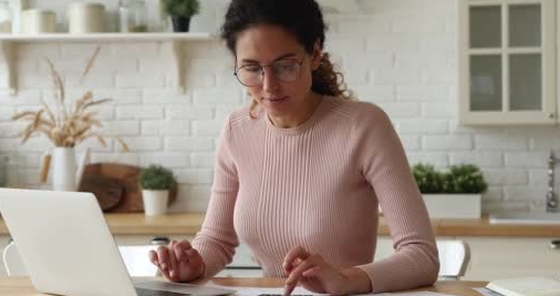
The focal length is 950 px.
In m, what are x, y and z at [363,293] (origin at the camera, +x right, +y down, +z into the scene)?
(0.17, 0.30, 1.99)

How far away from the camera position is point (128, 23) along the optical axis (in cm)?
446

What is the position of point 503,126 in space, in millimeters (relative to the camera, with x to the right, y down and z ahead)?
(1032, -97, 4397)

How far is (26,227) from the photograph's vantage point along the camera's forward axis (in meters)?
2.00

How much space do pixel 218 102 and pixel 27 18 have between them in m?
0.98

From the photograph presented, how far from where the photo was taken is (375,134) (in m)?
2.25

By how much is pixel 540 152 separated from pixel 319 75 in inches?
87.6

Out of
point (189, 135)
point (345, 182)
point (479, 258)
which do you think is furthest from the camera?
point (189, 135)

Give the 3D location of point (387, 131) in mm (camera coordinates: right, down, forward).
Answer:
(257, -40, 2267)

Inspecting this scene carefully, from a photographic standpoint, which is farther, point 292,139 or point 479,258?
point 479,258

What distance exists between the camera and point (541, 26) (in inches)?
160

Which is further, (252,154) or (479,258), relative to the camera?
(479,258)

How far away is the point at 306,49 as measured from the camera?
2265 mm

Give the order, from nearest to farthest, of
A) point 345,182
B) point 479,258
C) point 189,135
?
point 345,182, point 479,258, point 189,135

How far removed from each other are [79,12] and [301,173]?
94.7 inches

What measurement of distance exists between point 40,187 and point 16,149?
229mm

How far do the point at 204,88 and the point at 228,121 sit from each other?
2090 mm

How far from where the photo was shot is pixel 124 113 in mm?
4633

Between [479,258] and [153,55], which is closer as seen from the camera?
[479,258]

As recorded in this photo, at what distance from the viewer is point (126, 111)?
15.2 feet

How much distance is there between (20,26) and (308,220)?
2721 mm

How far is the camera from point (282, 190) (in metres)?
2.35

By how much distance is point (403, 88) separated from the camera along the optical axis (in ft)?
14.6
